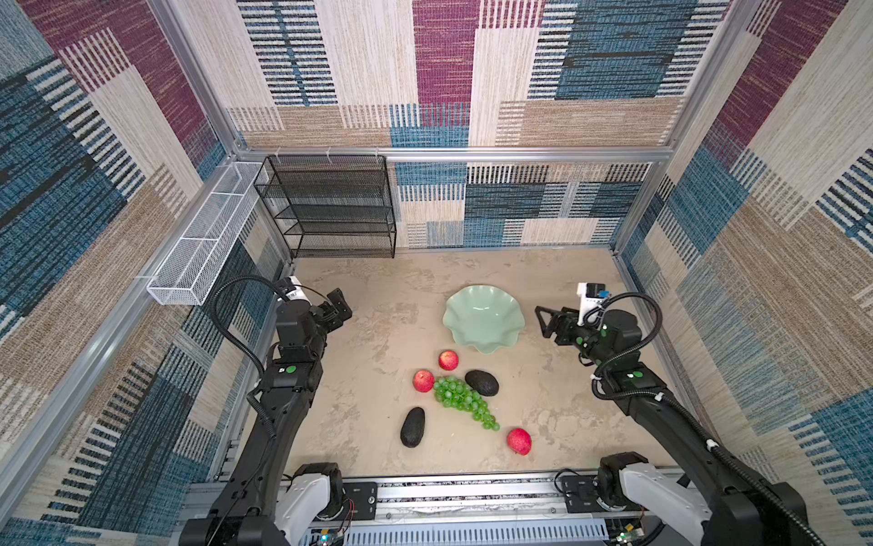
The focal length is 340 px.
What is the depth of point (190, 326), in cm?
78.7
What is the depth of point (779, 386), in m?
0.681
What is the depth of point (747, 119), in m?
0.735
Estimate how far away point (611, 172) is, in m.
1.045
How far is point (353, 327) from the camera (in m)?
1.040
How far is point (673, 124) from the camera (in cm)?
92.3
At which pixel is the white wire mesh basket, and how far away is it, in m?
(185, 277), 0.714 m
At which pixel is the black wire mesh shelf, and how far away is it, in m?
(318, 205), 1.125 m
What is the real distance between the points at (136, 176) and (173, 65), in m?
0.291
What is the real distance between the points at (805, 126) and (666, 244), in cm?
43.1
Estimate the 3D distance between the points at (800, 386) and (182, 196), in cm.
131.3
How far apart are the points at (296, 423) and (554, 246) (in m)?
1.051
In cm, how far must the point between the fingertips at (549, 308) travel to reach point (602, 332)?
18.9
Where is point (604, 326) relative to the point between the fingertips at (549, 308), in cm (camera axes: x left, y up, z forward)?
-4.0, -2.0, -18.8
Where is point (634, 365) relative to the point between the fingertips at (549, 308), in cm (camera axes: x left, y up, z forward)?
-10.0, -9.2, -18.1
